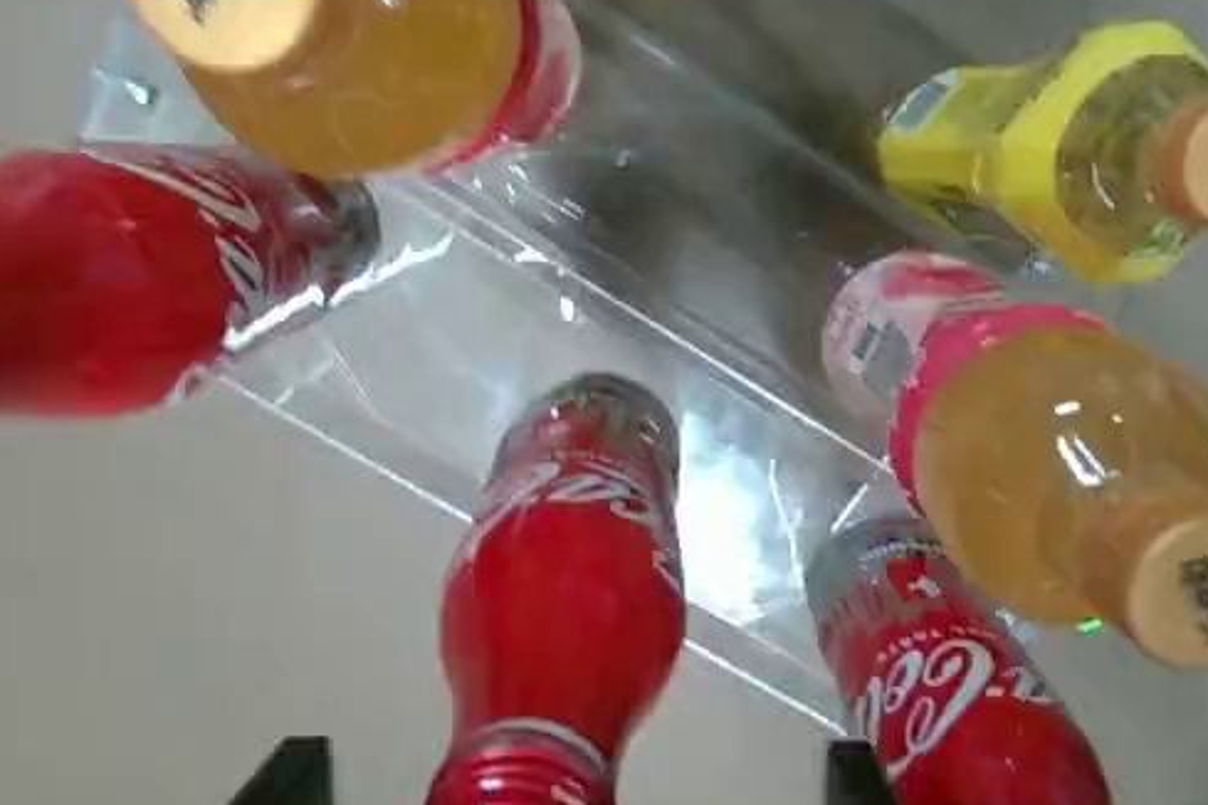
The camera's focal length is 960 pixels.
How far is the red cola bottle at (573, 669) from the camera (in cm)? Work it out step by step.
Real span ≈ 4.1 cm
Edges: (442, 655), (665, 680)
Apparent span = √((665 - 442)² + (680 - 655)²) = 224 px
Distance = focal length · real span / apparent span = 960 · 4.1 / 224 = 17.6 cm
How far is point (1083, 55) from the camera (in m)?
0.253
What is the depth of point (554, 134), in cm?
41.8
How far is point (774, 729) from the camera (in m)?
0.510
